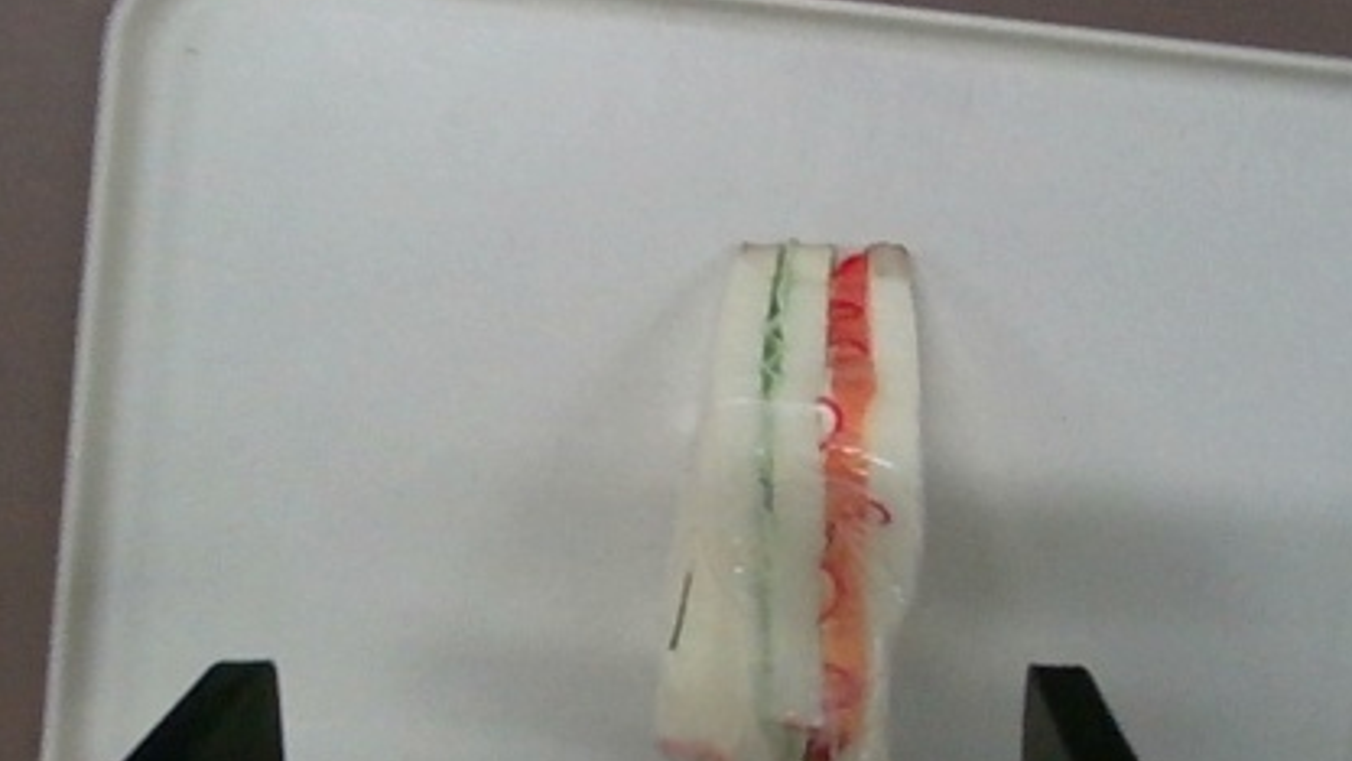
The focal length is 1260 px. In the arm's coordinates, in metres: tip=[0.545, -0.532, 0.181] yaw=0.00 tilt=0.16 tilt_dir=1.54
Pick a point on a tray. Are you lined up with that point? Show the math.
Tray: pixel (427, 203)
Where the gripper would land: (698, 498)
Error right in the image ≈ -0.074 m
Error up in the image ≈ 0.071 m
Image right, in the arm's axes = (cos(yaw), sin(yaw)) = (cos(0.00), sin(0.00)) = (1.000, 0.000)
Image up, in the arm's axes = (-sin(yaw), cos(yaw)) = (0.000, 1.000)
Move = error right × image right + error up × image up = -0.074 × (1.000, 0.000) + 0.071 × (0.000, 1.000) = (-0.074, 0.071) m
New position = tip + move = (0.545, -0.532) + (-0.074, 0.071) = (0.471, -0.461) m
Length of the move = √((-0.074)² + 0.071²) = 0.103 m
Lined up (within 0.02 m)? 0.103 ≥ 0.02, so no
